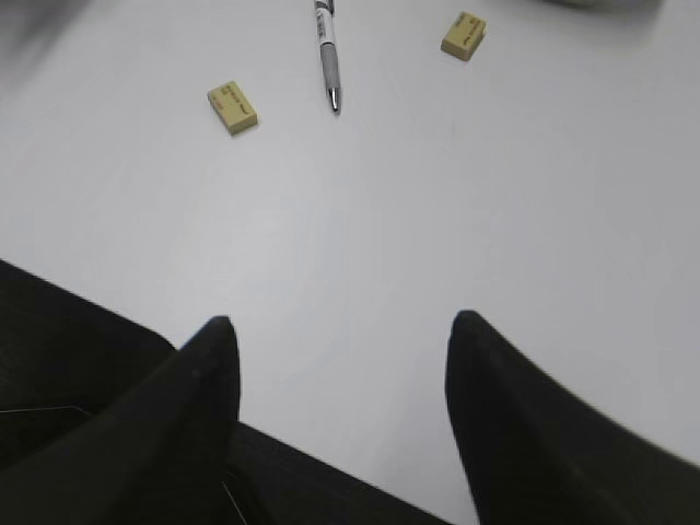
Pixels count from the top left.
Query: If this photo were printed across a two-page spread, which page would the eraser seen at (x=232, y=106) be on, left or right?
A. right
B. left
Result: B
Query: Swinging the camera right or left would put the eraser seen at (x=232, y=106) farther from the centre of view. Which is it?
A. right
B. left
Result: A
